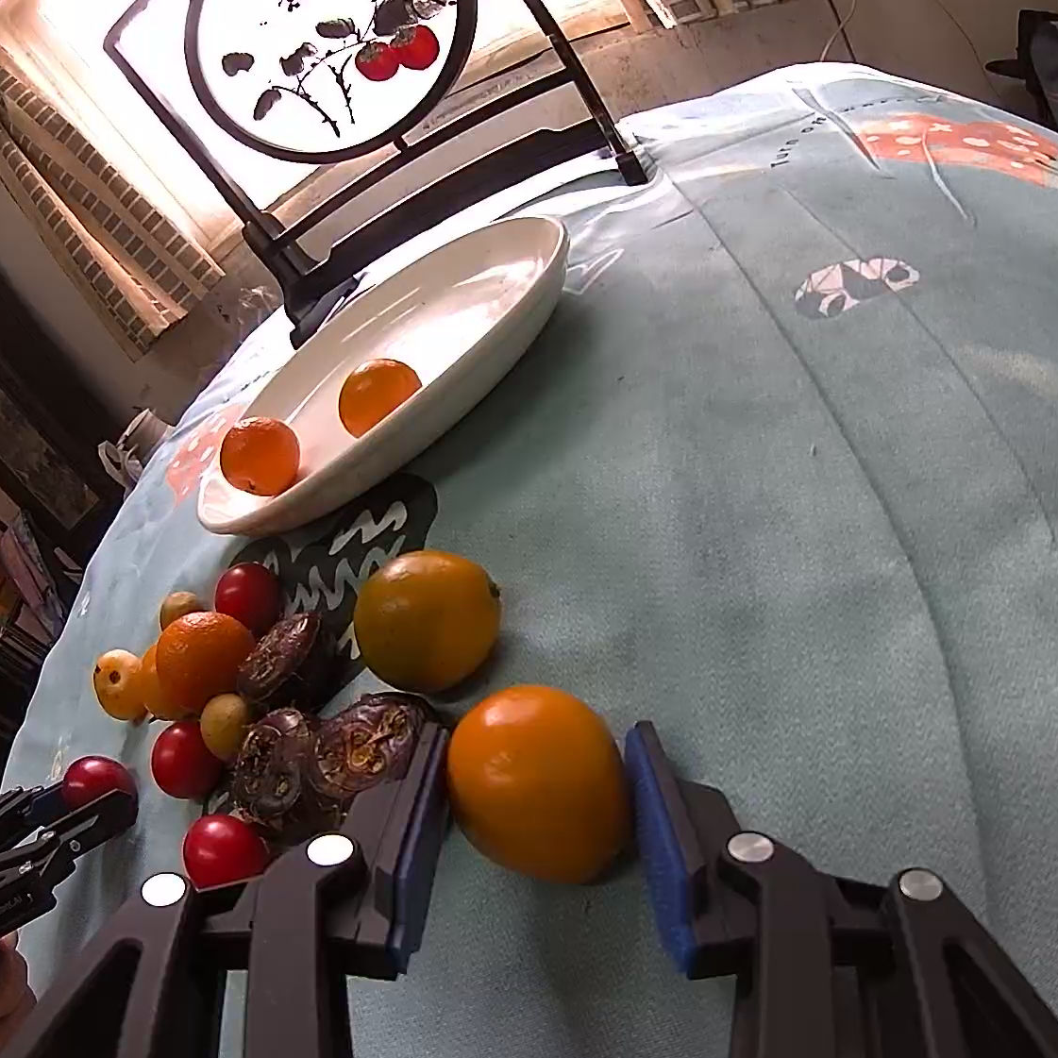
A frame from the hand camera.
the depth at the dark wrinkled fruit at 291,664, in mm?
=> 178 mm
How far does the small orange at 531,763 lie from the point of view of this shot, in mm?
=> 101 mm
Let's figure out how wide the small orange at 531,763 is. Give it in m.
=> 0.034 m
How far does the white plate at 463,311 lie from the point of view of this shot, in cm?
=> 31.6 cm
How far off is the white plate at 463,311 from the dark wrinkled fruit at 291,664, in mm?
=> 238 mm
